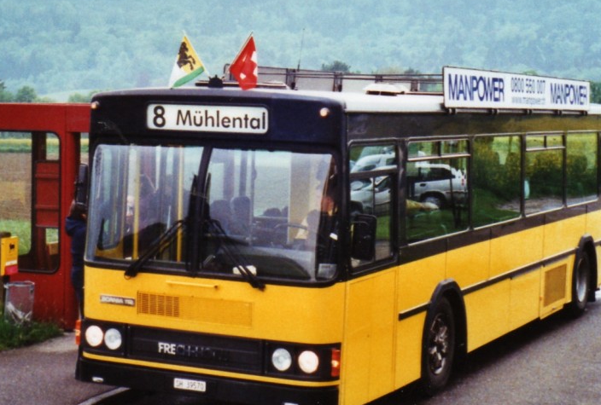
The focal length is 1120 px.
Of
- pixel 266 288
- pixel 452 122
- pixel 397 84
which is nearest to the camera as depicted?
pixel 266 288

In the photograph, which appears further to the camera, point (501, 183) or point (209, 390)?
point (501, 183)

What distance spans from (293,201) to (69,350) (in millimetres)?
4322

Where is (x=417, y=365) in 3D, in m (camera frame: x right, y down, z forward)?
(1.00, 1.39, 9.71)

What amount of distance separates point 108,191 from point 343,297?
78.0 inches

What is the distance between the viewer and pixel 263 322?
8046 millimetres

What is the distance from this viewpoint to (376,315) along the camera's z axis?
876cm

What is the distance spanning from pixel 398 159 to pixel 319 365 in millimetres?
2099

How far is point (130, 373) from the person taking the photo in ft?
27.9

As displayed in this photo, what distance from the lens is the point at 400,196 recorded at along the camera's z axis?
30.6 feet

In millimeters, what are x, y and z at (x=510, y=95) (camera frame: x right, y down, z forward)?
(2233, -1141, 11989)

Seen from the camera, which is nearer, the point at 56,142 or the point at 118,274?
the point at 118,274

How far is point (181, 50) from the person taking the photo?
12.5 m

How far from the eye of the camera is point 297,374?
26.3 feet

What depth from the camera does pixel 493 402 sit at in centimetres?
1012

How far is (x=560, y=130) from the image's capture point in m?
13.9

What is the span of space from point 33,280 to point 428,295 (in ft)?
16.2

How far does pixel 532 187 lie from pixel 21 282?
5.84 meters

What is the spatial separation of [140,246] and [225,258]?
74cm

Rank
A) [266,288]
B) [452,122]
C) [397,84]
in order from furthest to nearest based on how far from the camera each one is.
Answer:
[397,84], [452,122], [266,288]

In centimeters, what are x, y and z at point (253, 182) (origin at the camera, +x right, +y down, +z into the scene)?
(-34, -15, 804)

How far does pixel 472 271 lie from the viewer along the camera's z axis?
10.9 meters
